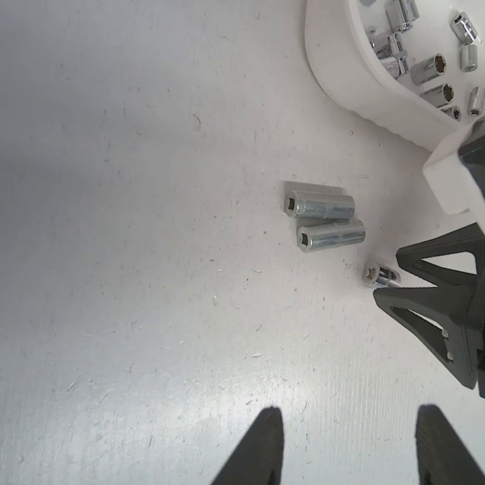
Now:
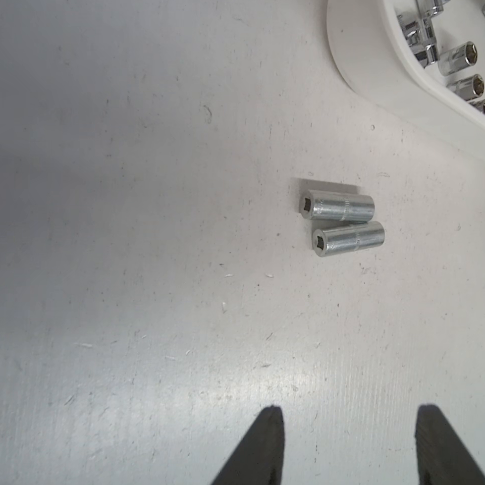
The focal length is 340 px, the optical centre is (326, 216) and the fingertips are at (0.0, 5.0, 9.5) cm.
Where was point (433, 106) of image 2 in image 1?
[404, 111]
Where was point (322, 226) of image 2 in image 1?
[306, 224]
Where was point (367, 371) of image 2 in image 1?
[354, 362]
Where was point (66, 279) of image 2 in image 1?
[67, 273]
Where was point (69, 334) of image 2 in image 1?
[71, 325]
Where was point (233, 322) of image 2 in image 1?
[225, 315]
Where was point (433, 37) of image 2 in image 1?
[403, 50]
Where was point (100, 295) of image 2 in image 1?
[99, 288]
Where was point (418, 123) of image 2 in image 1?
[392, 128]
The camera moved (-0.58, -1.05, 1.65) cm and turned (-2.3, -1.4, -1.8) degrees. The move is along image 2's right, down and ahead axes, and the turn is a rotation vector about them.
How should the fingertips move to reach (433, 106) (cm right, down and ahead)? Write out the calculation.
Same point in image 1: (404, 111)
Lens distortion: small
Without the rotation = (404, 111) rotated by (2.3, 1.4, 1.8) degrees = (417, 98)
Shift in x = 417 - 433 = -16 px
Pixels from centre = 417 - 326 = 91 px
Depth = (focal length * move right - pixels from centre * move ahead) / shift = (340 * (-0.58) - 91 * 1.65) / (-16) = (-197.2 - 150.15) / (-16) = -347.35 / (-16) = 21.7 cm
Right of the camera ≈ 6.8 cm
Down from the camera ≈ -6.6 cm
From the fingertips = (right, down, depth) - fingertips = (6.8, -6.6, 21.7) - (0.0, 5.0, 9.5) = (6.8, -11.6, 12.2) cm
Is that point where the fingertips would close? no
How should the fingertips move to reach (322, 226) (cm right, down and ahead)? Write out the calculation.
Same point in image 1: (306, 224)
Lens distortion: small
Without the rotation = (306, 224) rotated by (2.3, 1.4, 1.8) degrees = (314, 210)
Shift in y = 210 - 226 = -16 px
Pixels from centre = 210 - 216 = -6 px
Depth = (focal length * move down - pixels from centre * move ahead) / shift = (340 * (-1.05) - (-6) * 1.65) / (-16) = (-357 - (-9.9)) / (-16) = -347.1 / (-16) = 21.7 cm
Right of the camera = (x - centre x) * depth / focal length = (322 - 326) * 21.7 / 340 = -0.3 cm
Down from the camera = (y - centre y) * depth / focal length = (226 - 216) * 21.7 / 340 = 0.6 cm
From the fingertips = (right, down, depth) - fingertips = (-0.3, 0.6, 21.7) - (0.0, 5.0, 9.5) = (-0.3, -4.4, 12.2) cm
Is that point where the fingertips would close? no
